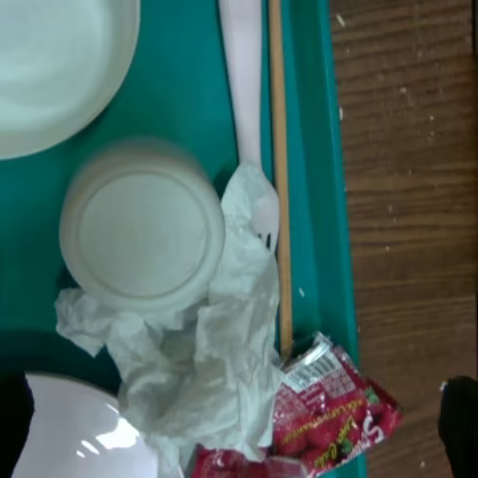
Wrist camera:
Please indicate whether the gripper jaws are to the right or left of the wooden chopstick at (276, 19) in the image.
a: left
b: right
a
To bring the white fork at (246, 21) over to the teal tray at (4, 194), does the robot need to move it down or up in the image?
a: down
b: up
a
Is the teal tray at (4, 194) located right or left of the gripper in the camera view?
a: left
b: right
a
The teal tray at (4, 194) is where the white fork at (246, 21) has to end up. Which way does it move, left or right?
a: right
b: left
b
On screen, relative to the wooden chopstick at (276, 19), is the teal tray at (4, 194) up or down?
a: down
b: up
a
